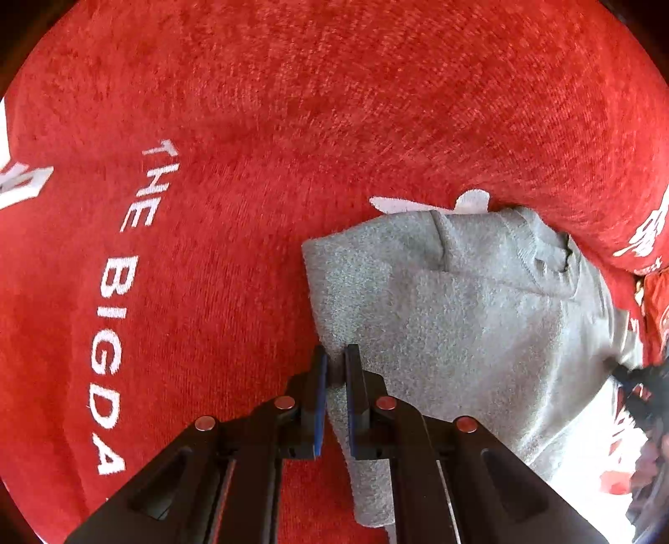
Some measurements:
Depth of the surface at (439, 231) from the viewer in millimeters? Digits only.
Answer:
166
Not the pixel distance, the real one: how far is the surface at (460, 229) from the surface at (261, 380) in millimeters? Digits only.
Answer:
166
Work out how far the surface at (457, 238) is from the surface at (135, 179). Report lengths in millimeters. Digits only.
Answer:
250
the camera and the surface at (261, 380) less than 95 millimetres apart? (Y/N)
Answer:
N.
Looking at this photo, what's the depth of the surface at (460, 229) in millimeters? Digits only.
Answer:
171
